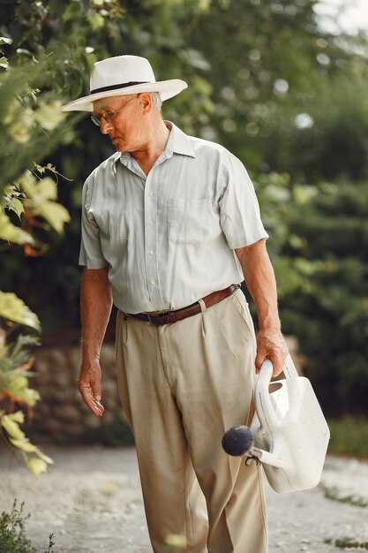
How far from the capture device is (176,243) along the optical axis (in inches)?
187

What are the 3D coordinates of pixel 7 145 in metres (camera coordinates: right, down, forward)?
(-0.41, -0.30, 3.36)

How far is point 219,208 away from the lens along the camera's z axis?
481cm

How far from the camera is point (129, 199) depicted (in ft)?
16.0

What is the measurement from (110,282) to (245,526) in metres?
0.94

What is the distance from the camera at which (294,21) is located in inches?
546

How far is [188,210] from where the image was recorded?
4.74 metres

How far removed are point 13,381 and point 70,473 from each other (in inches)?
218

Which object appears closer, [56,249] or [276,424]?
[276,424]

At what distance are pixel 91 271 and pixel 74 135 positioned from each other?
3.67 metres

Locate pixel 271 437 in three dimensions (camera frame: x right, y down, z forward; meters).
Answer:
(0.27, 0.50, 4.54)

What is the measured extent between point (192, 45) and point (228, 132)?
1311 mm

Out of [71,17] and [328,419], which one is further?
[328,419]

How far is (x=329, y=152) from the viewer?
1545 cm

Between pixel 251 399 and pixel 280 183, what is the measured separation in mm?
6775

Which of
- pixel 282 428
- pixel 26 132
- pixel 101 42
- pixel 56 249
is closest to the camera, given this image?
pixel 26 132

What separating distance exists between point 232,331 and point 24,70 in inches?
64.9

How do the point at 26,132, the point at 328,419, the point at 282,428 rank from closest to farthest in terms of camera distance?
1. the point at 26,132
2. the point at 282,428
3. the point at 328,419

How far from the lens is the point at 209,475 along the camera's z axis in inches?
193

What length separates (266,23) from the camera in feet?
45.0

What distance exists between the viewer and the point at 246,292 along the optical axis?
10315mm

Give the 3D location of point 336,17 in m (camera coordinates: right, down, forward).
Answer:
(1.48, -2.51, 14.16)

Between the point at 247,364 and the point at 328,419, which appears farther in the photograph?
the point at 328,419
